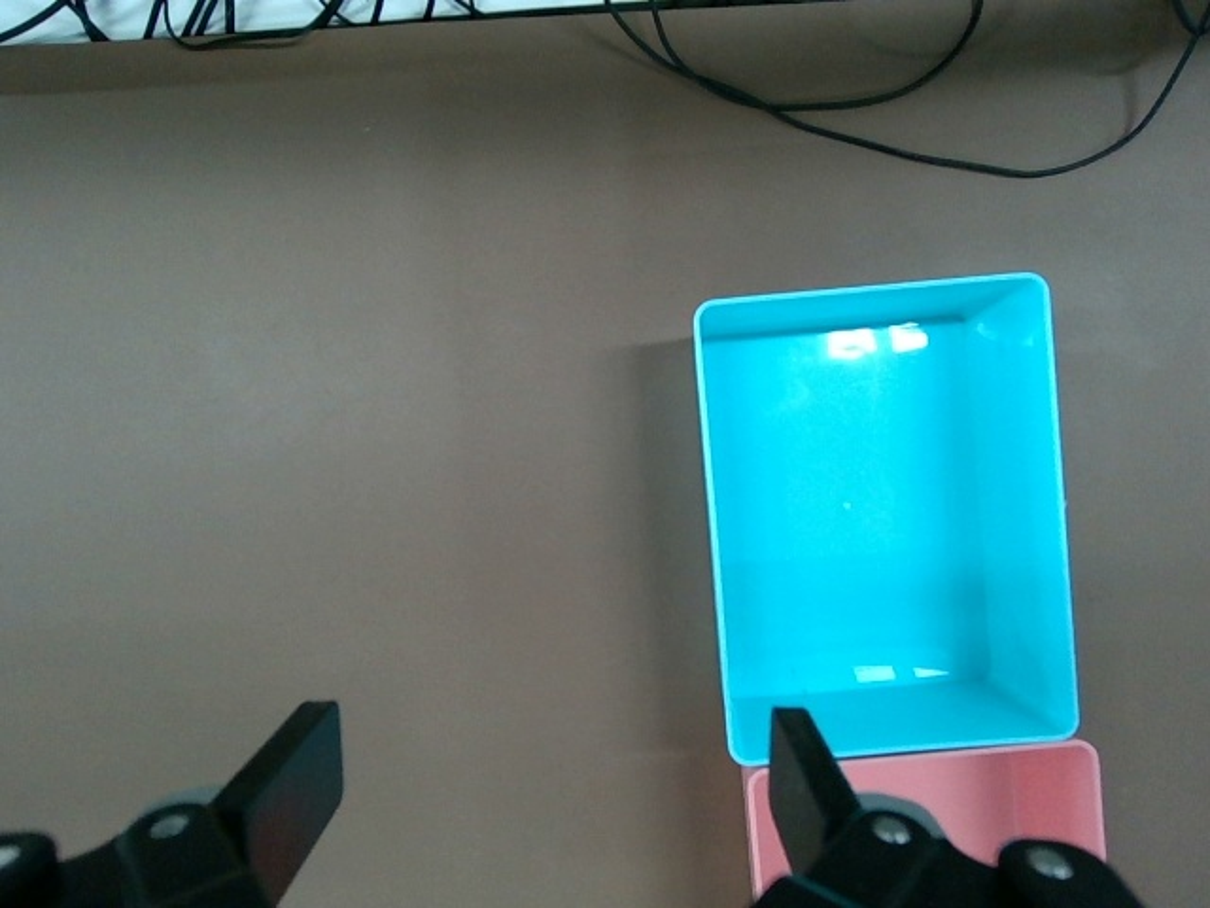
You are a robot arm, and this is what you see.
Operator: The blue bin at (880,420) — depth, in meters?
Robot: It's 0.590 meters away.
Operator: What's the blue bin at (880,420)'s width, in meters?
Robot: About 0.249 meters.
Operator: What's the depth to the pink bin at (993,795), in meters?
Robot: Maybe 0.583 meters.
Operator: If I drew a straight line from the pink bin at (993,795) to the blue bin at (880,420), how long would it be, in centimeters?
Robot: The distance is about 31.4 centimeters.
